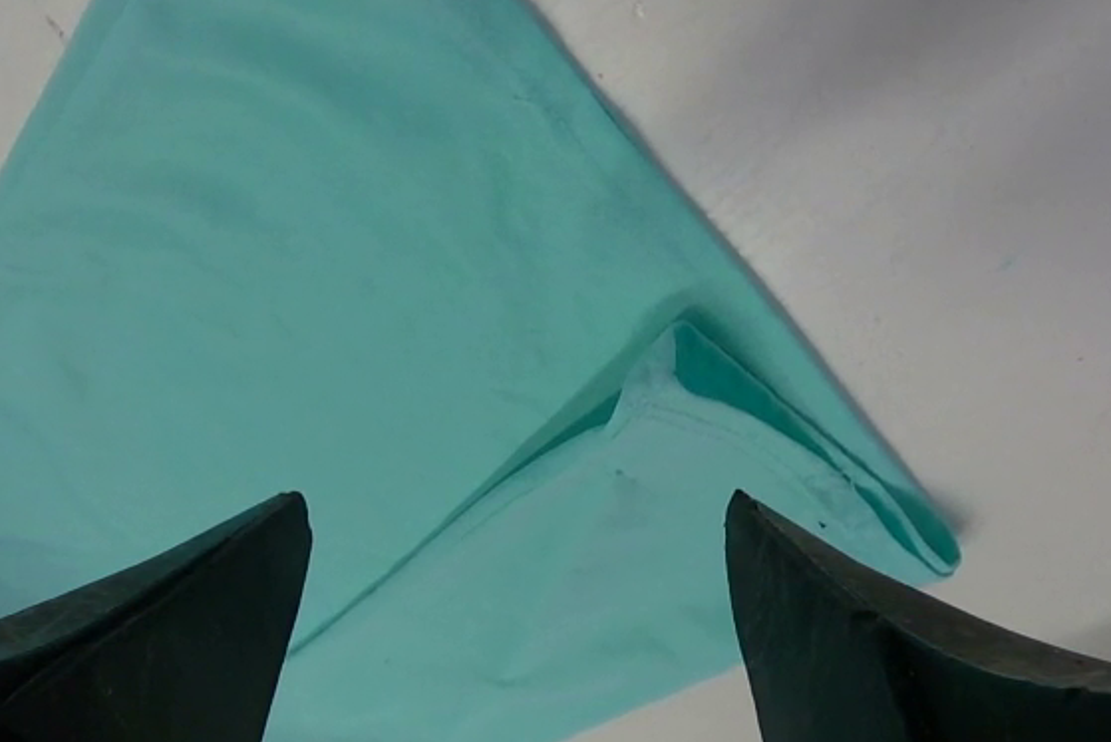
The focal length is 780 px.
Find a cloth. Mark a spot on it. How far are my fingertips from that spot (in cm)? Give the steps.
Where the fingertips would meet: pixel (512, 517), depth ~ 14.9 cm
Cloth: pixel (318, 233), depth ~ 24.6 cm
Ahead = object depth - fingertip depth = 24.6 - 14.9 = 9.7 cm
Right of the fingertips ~ -6.5 cm
Down from the fingertips ~ -7.7 cm
Distance = sqrt(ahead**2 + right**2 + down**2) = sqrt(9.7**2 + (-6.5)**2 + (-7.7)**2) = 14.0 cm
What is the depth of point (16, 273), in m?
0.284
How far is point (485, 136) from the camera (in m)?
0.216
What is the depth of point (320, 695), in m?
0.407
